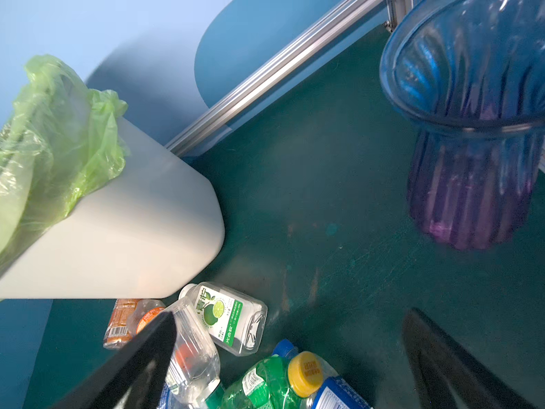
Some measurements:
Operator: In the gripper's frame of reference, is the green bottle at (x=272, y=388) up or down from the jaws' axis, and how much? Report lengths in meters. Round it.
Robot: The TCP, moving up or down in the tool frame to center on the green bottle at (x=272, y=388), needs to go 0.19 meters down.
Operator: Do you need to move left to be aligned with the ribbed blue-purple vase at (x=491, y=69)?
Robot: No
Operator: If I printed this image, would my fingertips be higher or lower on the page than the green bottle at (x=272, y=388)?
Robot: In the image, the fingertips appear higher than the green bottle at (x=272, y=388).
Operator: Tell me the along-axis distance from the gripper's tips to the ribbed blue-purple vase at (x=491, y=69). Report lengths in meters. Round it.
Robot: Approximately 0.10 meters.
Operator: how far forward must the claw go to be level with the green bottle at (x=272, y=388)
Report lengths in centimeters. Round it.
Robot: Something like 6 centimeters.
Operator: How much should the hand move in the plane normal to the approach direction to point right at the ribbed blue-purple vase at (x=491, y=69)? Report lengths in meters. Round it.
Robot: It's 0.14 meters to the right and 0.09 meters up.
